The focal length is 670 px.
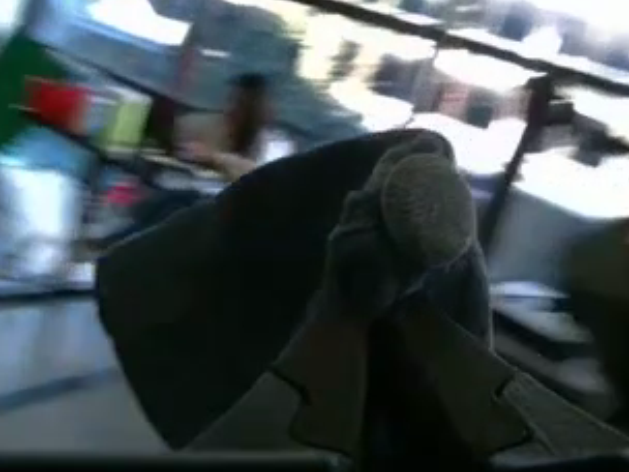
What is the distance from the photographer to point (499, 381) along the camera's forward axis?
0.07 meters

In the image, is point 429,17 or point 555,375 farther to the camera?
point 429,17

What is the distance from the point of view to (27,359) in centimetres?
250.9

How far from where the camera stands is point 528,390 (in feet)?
0.23

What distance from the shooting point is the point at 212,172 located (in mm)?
2734

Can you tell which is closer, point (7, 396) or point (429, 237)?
point (429, 237)

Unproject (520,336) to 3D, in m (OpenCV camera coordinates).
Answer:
(0.316, 0.154, 1.038)

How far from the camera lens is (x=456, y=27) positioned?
338.0 centimetres

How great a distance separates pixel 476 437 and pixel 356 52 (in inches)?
146.04

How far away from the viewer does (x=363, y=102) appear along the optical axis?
3.60 meters

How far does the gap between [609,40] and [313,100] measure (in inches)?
60.41

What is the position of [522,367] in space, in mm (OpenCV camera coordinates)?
(293, 185, 953)

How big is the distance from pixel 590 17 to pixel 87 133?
2314 millimetres

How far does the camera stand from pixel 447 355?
8.0cm

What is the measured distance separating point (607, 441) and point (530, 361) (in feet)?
3.14

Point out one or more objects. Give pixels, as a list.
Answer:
- hat [288,274]

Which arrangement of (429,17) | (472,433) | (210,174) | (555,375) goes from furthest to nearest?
(429,17), (210,174), (555,375), (472,433)

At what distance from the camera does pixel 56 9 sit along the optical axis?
183.82 inches
